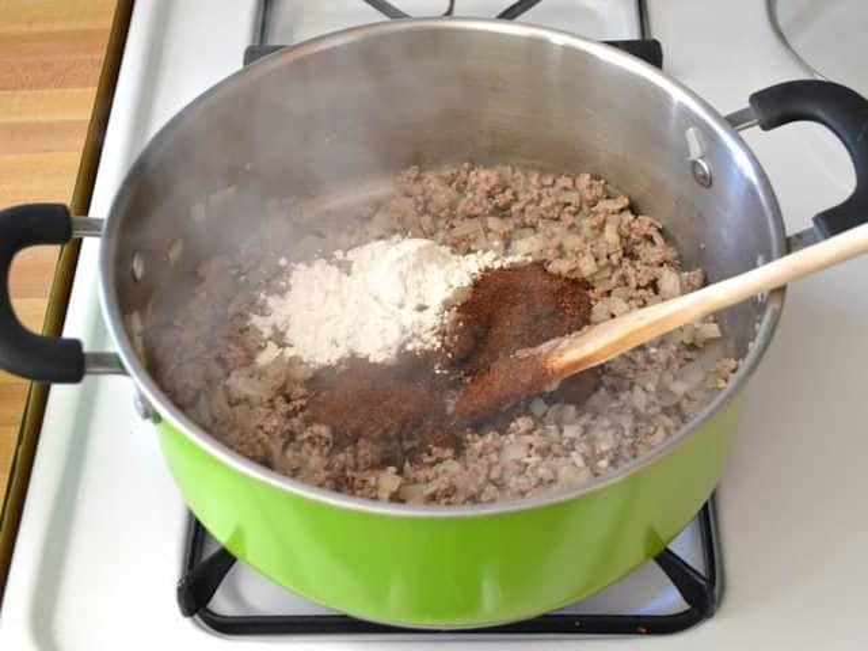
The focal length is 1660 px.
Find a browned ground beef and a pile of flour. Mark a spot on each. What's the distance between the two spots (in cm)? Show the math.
Browned ground beef: at (486, 453), depth ≈ 68.8 cm
Pile of flour: at (368, 301), depth ≈ 74.2 cm
Difference in the image plane ≈ 8.1 cm
Depth difference = 74.2 − 68.8 = 5.4 cm
Distance = √(difference in the image plane² + depth difference²) = √(8.1² + 5.4²) = 9.7 cm
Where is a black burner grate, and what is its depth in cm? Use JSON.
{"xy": [544, 624], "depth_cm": 65.3}
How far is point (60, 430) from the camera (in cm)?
70.6
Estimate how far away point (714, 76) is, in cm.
81.1
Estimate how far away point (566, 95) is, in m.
0.755
